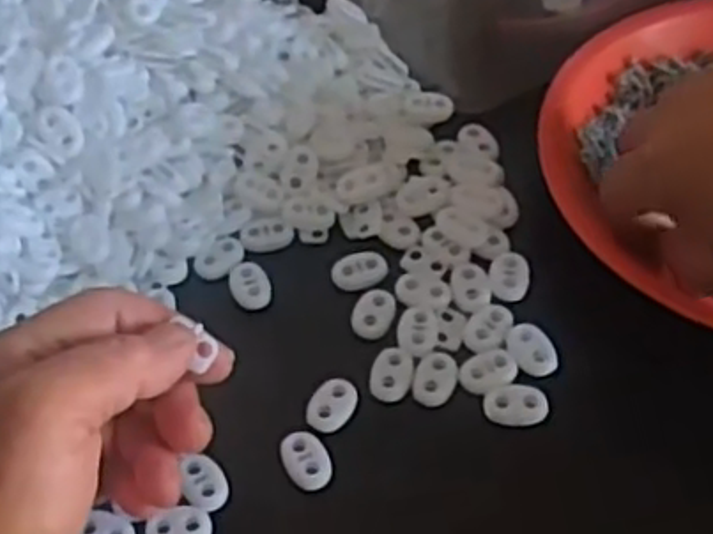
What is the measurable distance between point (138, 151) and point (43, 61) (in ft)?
0.175

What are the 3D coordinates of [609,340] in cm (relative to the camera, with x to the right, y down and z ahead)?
(11.4, 3.3, 48.8)

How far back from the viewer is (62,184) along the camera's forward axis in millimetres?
420

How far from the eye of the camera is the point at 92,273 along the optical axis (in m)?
0.420

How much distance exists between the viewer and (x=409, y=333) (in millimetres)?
409

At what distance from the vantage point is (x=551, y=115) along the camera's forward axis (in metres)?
0.450

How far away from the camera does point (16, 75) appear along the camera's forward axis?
417 millimetres

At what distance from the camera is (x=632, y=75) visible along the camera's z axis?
483 mm

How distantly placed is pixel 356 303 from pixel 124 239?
0.321ft

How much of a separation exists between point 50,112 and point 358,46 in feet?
0.496

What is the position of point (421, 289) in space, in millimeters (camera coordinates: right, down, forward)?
(26, 9, 422)

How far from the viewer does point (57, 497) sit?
26.8 cm

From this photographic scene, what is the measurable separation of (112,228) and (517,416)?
0.175 metres

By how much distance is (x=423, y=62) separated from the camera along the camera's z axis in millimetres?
491

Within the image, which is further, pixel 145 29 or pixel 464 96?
pixel 464 96

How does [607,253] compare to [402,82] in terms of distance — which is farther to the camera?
[402,82]

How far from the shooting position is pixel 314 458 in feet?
1.228

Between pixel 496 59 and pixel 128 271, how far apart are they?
19.3cm

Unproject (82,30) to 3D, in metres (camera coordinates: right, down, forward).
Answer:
(-0.114, -0.098, 0.428)

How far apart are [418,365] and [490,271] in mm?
54

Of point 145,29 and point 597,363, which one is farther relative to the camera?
point 597,363
